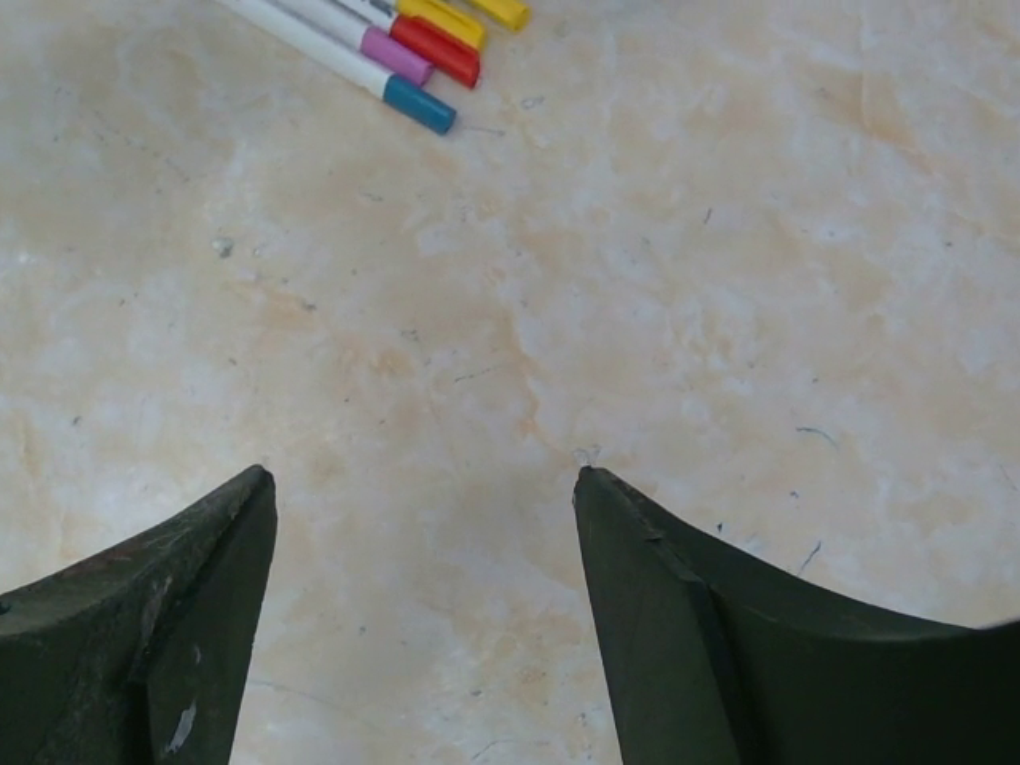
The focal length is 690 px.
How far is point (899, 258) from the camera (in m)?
0.301
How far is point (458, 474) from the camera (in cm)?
27.7
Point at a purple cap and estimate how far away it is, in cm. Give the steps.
Location: (381, 48)
Opposite edges: (364, 37), (428, 78)
Size in pixels = √((428 − 364)² + (78 − 37)²) = 76 px
Actual size ≈ 3.2 cm
Depth = focal length × actual size / size in pixels = 690 × 3.2 / 76 = 29.1 cm
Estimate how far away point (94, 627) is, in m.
0.070
